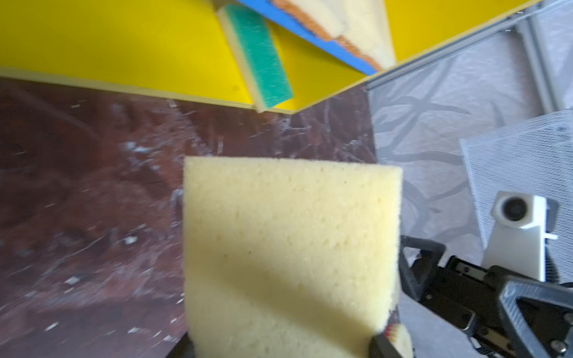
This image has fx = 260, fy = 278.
Which sits closer to the camera, the point at (110,26) or the rectangular sponge located at (291,261), in this frame?

The rectangular sponge located at (291,261)

Which lies at the greater depth: the point at (8,225) or the point at (211,144)?

The point at (211,144)

From where this photo was taken, how far away is the point at (559,229)?

51.6 centimetres

